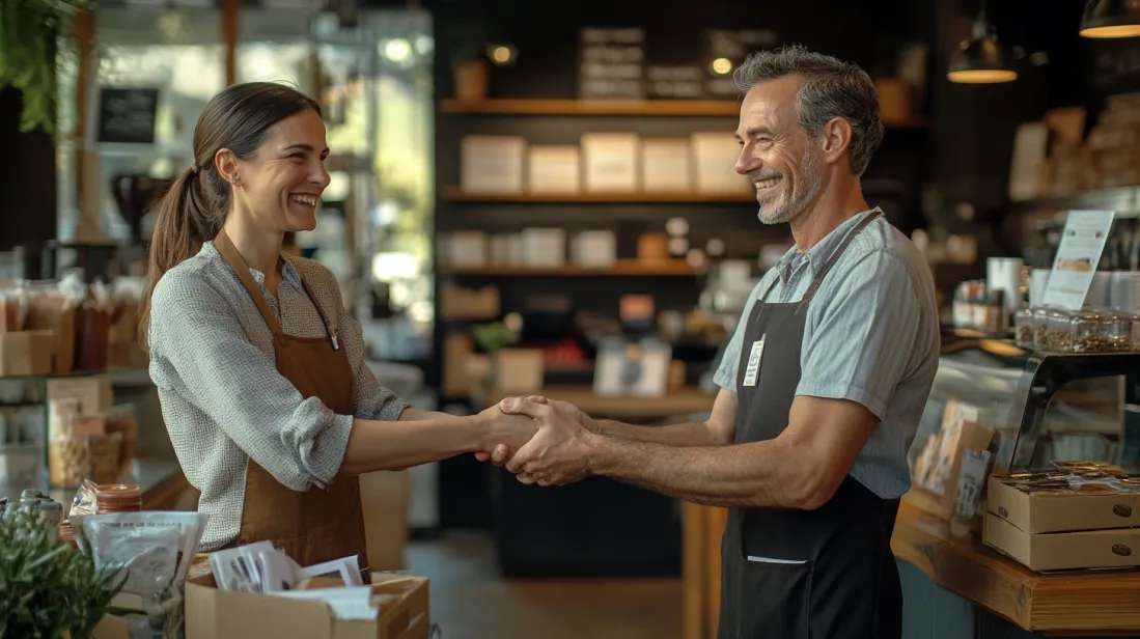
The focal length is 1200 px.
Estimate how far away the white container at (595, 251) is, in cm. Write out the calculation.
Edges: (569, 249), (616, 249)
Real size: about 30.2 cm
Size in pixels = 616 - 569 = 47 px
Depth = focal length * real size / size in pixels = 1200 * 30.2 / 47 = 771.1 cm
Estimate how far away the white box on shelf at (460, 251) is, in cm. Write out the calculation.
Edges: (438, 248), (487, 248)
Real size: about 31.1 cm
Size in pixels = 487 - 438 = 49 px
Depth = focal length * real size / size in pixels = 1200 * 31.1 / 49 = 761.6 cm
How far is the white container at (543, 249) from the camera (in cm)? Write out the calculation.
Edges: (521, 247), (565, 247)
Real size: about 28.5 cm
Size in pixels = 565 - 521 = 44 px
Depth = focal length * real size / size in pixels = 1200 * 28.5 / 44 = 777.3 cm
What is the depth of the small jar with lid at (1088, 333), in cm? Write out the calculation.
Edges: (1085, 308), (1085, 353)
Real size: about 9.6 cm
Size in pixels = 353 - 308 = 45 px
Depth = focal length * real size / size in pixels = 1200 * 9.6 / 45 = 256.0 cm
